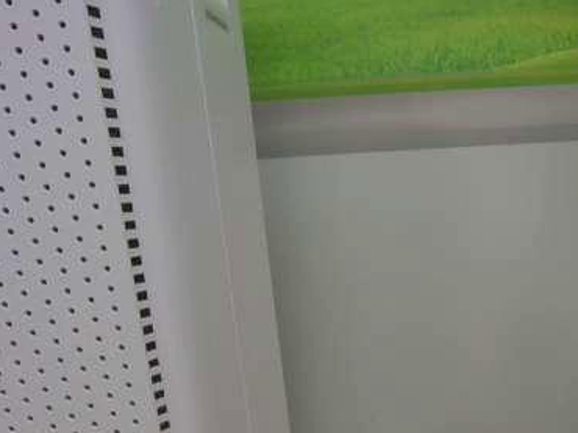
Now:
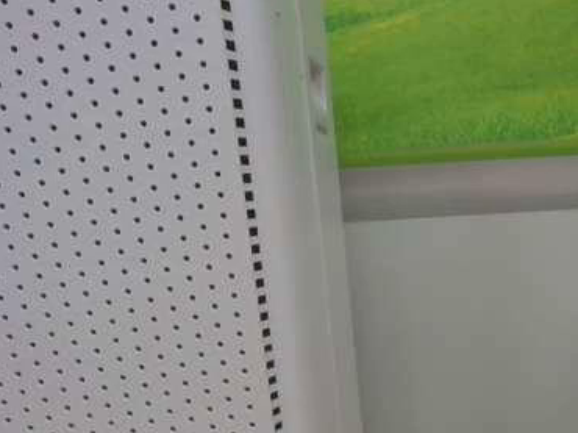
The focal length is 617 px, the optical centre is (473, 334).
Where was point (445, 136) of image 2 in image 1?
[381, 66]
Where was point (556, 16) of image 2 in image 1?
out of view
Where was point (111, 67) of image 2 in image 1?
out of view
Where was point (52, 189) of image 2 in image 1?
out of view
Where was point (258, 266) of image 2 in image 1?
[121, 136]
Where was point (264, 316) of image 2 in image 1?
[129, 191]
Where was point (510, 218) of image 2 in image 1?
[449, 152]
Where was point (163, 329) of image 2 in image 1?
[16, 201]
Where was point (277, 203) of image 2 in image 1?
[138, 67]
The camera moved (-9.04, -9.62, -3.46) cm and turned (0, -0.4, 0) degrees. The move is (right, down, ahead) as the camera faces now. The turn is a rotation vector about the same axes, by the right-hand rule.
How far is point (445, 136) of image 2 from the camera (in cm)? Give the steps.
Match in image 1: (381, 66)
Lens distortion: small
Without the rotation = (381, 66) rotated by (0, 0.4, 0) degrees = (385, 66)
Disparity in y = 66 - 136 = -70 px
Pixels from centre = 66 - 334 = -268 px
Depth = (focal length × move down - pixels from centre × move ahead) / disparity = (617 × (-9.62) - (-268) × (-3.46)) / (-70) = (-5935.54 - 927.28) / (-70) = -6862.82 / (-70) = 98.0 cm
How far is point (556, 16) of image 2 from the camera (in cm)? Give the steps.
Match in image 1: out of view, so can't triangulate
Depth by eye ≈ 92.7 cm
